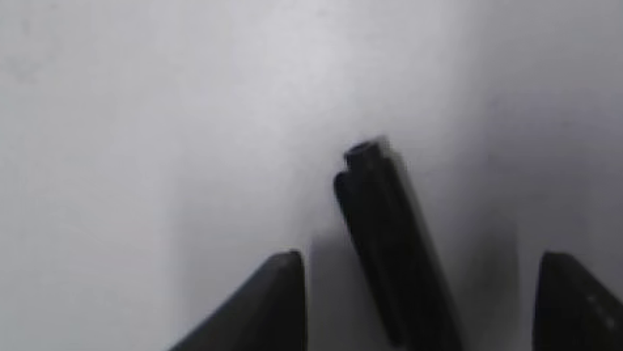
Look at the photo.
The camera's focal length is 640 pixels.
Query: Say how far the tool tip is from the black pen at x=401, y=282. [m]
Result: 0.008 m
